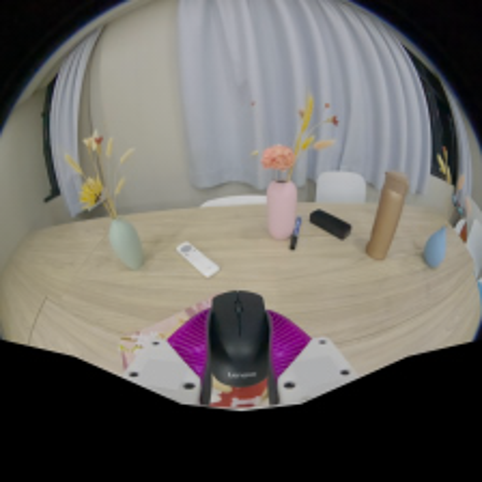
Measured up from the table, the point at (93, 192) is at 0.216 m.
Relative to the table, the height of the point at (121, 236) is 0.107 m.
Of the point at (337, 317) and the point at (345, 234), the point at (337, 317) is lower.
